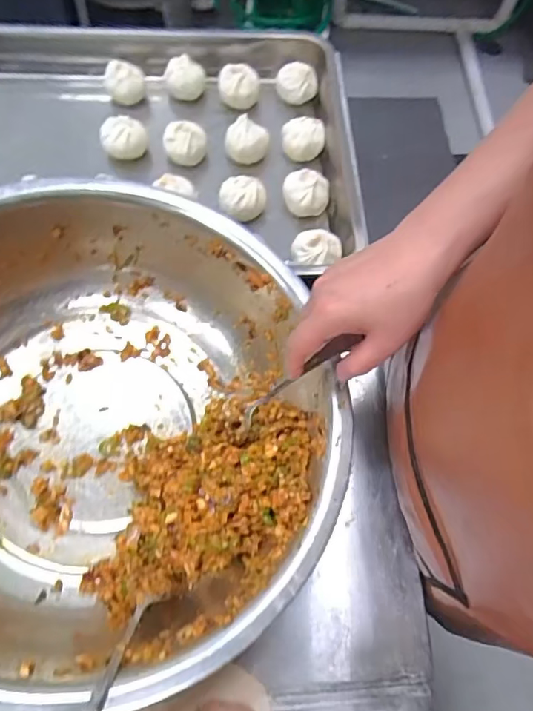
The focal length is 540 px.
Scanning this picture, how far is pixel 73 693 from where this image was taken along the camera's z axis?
1.108 ft

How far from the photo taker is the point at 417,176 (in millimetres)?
1937

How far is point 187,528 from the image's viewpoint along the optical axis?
0.43 meters

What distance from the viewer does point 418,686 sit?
1.431ft

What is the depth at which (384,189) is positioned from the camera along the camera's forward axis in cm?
189.6

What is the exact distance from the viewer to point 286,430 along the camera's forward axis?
472 millimetres

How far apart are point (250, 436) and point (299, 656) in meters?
0.19

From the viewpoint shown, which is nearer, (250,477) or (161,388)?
(250,477)

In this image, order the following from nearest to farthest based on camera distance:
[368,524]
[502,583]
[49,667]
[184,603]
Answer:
1. [502,583]
2. [49,667]
3. [184,603]
4. [368,524]

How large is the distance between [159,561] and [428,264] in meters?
0.31

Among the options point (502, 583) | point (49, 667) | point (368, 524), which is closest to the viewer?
point (502, 583)

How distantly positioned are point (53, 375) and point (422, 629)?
1.285 ft

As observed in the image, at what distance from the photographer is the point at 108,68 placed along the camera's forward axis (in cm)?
69.4

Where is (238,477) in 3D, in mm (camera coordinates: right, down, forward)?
(-22, 99, 441)

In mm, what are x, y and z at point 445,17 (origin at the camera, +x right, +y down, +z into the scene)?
(786, -1484, 2290)

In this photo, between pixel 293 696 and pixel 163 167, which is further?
pixel 163 167

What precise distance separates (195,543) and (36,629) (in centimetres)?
12.1

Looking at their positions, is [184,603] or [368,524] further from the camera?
[368,524]

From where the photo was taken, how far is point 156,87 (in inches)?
27.74

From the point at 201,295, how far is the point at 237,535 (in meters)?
0.23

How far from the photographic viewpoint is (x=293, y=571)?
389 millimetres

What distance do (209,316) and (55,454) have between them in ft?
0.61

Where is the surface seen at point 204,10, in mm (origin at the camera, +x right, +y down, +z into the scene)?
(-229, -1302, 2009)
